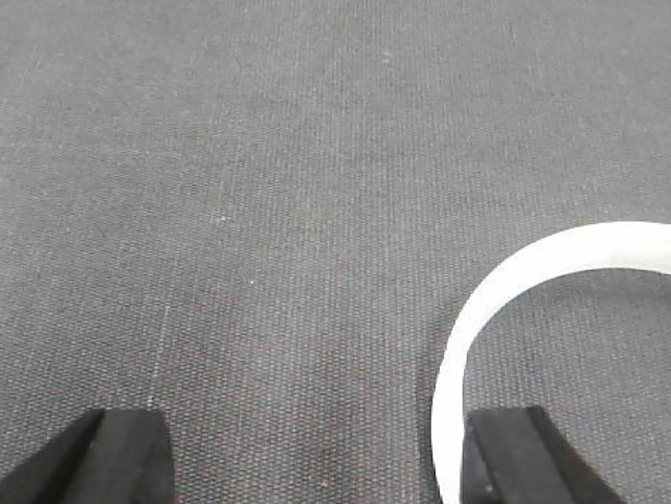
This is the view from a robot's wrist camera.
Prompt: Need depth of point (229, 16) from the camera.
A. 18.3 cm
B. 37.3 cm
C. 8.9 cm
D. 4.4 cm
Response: B.

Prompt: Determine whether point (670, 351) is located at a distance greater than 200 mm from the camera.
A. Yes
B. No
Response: A.

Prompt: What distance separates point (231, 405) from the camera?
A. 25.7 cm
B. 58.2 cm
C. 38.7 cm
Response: A.

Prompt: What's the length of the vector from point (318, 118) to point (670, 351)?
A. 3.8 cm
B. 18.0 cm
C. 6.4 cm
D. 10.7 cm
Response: B.

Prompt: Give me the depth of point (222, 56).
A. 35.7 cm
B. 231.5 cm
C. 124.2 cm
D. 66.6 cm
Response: A.

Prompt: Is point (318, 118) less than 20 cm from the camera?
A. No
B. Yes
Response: A.

